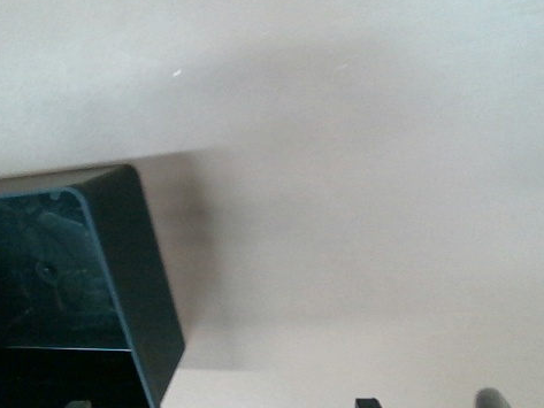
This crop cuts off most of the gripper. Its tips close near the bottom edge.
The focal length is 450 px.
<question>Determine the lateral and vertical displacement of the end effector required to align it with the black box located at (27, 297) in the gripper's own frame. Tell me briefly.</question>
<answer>It's 25.0 centimeters left and 4.3 centimeters down.</answer>
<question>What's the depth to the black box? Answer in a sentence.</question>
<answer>The distance between the lens and the black box is 51.7 centimeters.</answer>
